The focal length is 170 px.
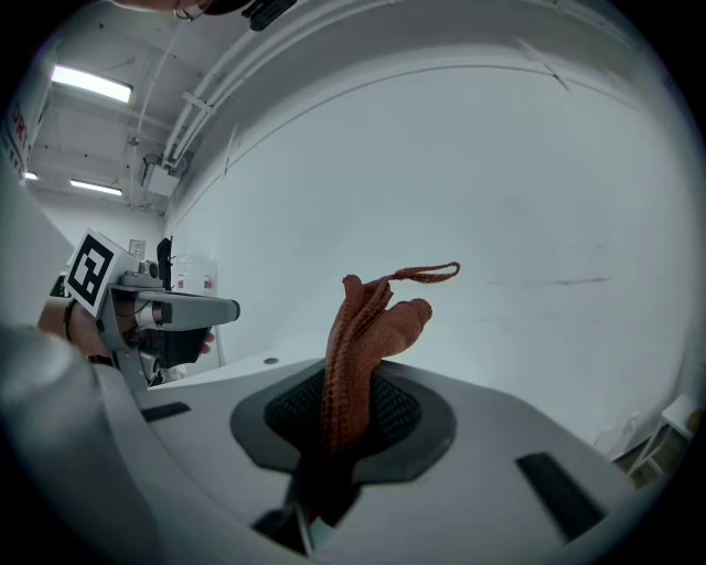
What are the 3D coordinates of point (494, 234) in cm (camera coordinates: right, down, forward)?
(43.7, -13.3, 41.1)

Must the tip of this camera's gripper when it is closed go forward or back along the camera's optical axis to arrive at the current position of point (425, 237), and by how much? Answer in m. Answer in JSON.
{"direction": "forward", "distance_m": 0.398}

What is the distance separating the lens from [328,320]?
0.636m

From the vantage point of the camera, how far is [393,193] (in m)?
0.555

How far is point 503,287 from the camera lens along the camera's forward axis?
395 millimetres

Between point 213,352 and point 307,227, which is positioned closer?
point 307,227

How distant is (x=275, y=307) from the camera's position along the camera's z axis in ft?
2.525

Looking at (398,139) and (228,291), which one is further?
(228,291)

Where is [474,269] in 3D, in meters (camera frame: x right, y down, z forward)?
(0.369, -0.024, 0.435)

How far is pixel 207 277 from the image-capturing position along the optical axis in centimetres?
107.6

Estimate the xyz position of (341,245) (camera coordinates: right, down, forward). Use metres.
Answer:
(-0.041, -0.125, 0.632)

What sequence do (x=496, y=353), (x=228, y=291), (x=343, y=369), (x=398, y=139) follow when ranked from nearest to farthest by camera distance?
(x=343, y=369)
(x=496, y=353)
(x=398, y=139)
(x=228, y=291)

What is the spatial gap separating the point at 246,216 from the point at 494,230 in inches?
49.82

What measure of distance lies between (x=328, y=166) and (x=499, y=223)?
0.722 metres

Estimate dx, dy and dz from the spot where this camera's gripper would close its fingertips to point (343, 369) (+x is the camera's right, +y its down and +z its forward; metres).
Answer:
(0.003, -0.008, -0.030)

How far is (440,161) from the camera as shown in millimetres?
483

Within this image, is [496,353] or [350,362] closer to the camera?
[350,362]

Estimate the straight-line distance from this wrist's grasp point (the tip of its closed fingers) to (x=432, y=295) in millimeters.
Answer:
458

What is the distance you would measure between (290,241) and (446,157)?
2.398 ft

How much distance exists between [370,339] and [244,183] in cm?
141.3

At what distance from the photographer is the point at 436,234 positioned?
1.606ft

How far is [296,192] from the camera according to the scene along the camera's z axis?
2.484 ft

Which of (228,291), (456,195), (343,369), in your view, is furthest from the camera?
(228,291)

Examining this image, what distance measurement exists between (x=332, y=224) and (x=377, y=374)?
644mm

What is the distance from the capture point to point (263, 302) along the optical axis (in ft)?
2.673

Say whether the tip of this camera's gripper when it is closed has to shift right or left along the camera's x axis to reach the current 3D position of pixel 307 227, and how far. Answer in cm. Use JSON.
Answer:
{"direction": "left", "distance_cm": 19.2}

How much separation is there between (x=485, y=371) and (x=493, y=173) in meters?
0.643
